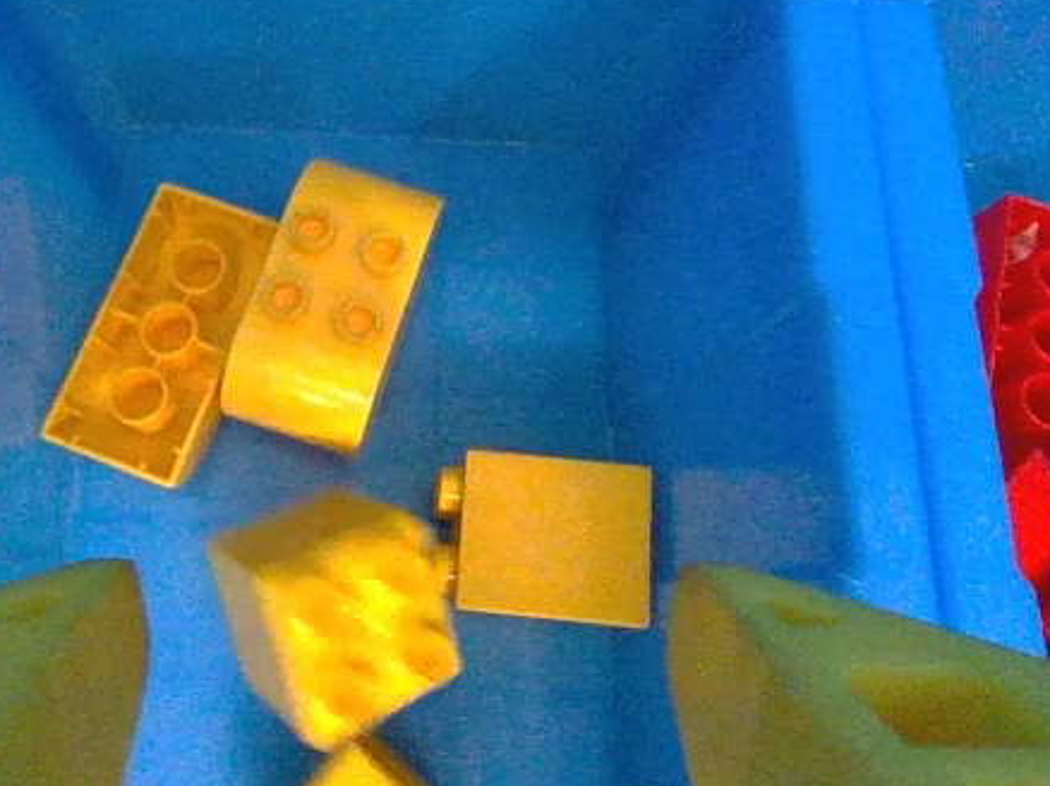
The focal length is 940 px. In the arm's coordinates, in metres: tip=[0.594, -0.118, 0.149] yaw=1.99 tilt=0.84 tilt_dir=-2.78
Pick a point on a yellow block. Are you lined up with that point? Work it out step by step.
Yellow block: pixel (137, 406)
Spot straight below the gripper: (379, 619)
Gap right in the image: about -0.053 m
Gap up in the image: about 0.043 m
Image right, in the arm's axes = (cos(yaw), sin(yaw)) = (cos(1.99), sin(1.99)) = (-0.407, 0.913)
Image up, in the arm's axes = (-sin(yaw), cos(yaw)) = (-0.913, -0.407)
Move = gap right * image right + gap up * image up = -0.053 * (-0.407, 0.913) + 0.043 * (-0.913, -0.407) = (-0.018, -0.066) m
Goal = tip + move = (0.594, -0.118) + (-0.018, -0.066) = (0.576, -0.184) m
Distance to move = sqrt((-0.018)^2 + (-0.066)^2) = 0.068 m
Lined up (within 0.02 m)? 0.068 >= 0.02, so no
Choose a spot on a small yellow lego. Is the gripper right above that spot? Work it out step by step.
Small yellow lego: pixel (552, 530)
Spot straight below the gripper: (379, 619)
Gap right in the image: about 0.035 m
Gap up in the image: about 0.017 m
Image right, in the arm's axes = (cos(yaw), sin(yaw)) = (cos(1.99), sin(1.99)) = (-0.407, 0.913)
Image up, in the arm's axes = (-sin(yaw), cos(yaw)) = (-0.913, -0.407)
Move = gap right * image right + gap up * image up = 0.035 * (-0.407, 0.913) + 0.017 * (-0.913, -0.407) = (-0.030, 0.025) m
Goal = tip + move = (0.594, -0.118) + (-0.030, 0.025) = (0.564, -0.093) m
Distance to move = sqrt((-0.030)^2 + 0.025^2) = 0.039 m
Lined up (within 0.02 m)? 0.039 >= 0.02, so no
